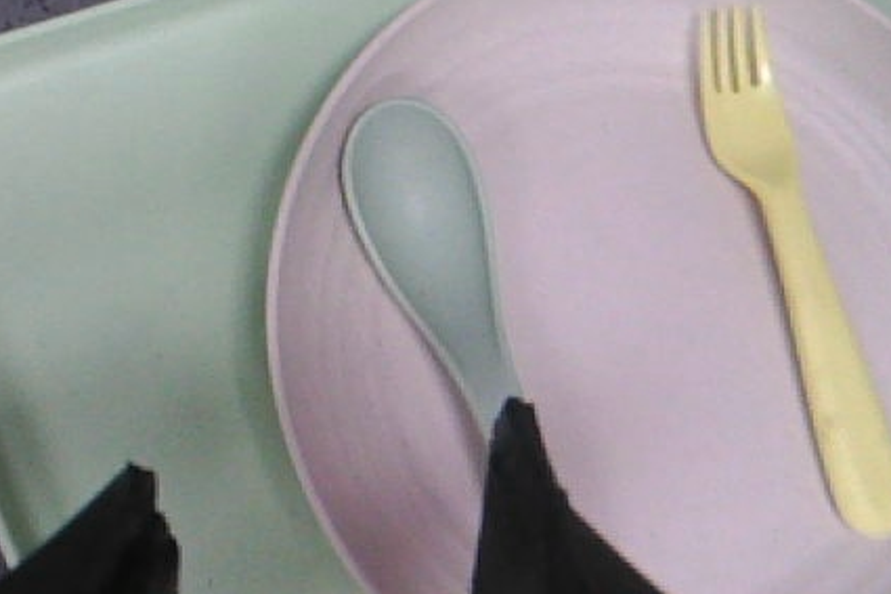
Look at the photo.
Does a 0.01 m opening suffice to grasp the spoon across its width? Write 1 for yes and 0 for no.

0

Looking at this picture, how long is the spoon? No need to be exact. Use a full sentence.

At full length, the spoon measures close to 0.07 m.

How much distance separates the camera from the spoon? No need to be exact. Use a full sentence.

The depth of the spoon is 0.27 m.

